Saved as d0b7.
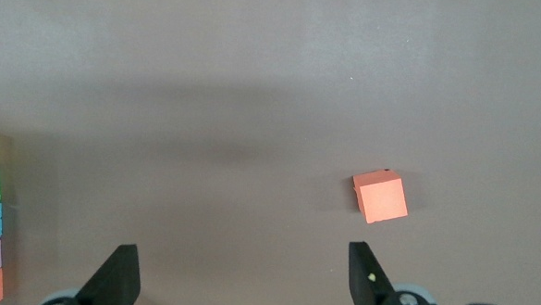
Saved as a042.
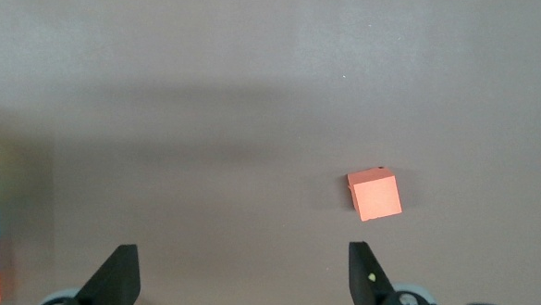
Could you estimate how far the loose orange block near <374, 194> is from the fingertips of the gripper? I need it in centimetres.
40.6

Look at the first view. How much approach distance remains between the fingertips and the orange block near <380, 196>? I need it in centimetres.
35.4

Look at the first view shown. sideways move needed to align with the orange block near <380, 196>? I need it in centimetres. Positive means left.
-18.0

